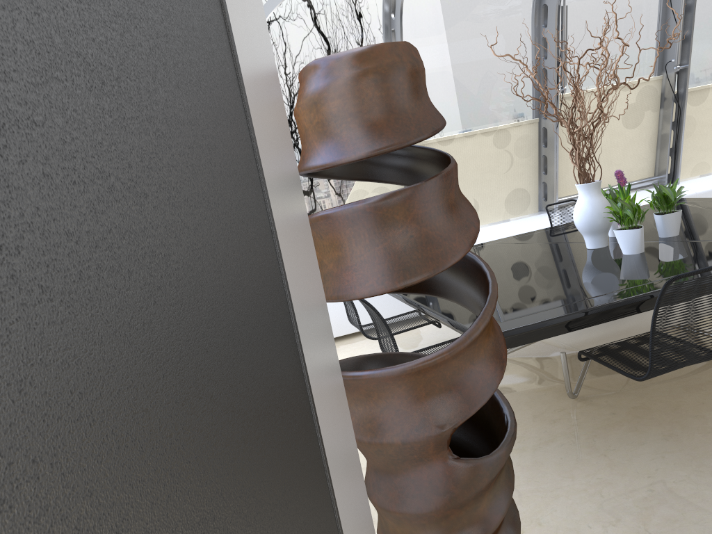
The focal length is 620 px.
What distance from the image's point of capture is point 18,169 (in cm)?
18

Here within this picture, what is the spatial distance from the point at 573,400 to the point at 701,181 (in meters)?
4.50

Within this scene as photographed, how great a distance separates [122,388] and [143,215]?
8 centimetres

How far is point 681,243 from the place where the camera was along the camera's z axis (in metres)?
3.69

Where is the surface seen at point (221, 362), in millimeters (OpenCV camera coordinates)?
(-73, 52, 332)

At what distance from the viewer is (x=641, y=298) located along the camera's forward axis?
2790 millimetres

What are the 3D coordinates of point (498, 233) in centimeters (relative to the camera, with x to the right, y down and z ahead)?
(146, -35, 632)

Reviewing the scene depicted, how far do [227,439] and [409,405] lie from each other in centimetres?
118

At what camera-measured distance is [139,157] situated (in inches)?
10.8

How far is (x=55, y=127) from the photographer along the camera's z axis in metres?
0.21

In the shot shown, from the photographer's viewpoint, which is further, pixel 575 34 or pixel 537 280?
pixel 575 34

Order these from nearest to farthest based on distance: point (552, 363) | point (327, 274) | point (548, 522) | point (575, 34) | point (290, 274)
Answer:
point (290, 274) → point (327, 274) → point (548, 522) → point (552, 363) → point (575, 34)

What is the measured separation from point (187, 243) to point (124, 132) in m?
0.07

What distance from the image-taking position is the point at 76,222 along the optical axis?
21 centimetres

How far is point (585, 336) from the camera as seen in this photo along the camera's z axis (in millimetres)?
3261

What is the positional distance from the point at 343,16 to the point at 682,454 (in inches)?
173

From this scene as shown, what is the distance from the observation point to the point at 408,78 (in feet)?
4.69

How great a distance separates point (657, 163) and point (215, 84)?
752 cm

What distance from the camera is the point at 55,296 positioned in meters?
0.19

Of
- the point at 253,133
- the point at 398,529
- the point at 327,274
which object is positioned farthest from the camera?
the point at 398,529

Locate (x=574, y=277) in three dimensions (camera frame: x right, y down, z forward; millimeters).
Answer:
(1194, 59, 3368)

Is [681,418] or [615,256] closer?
[681,418]

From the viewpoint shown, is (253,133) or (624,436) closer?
(253,133)
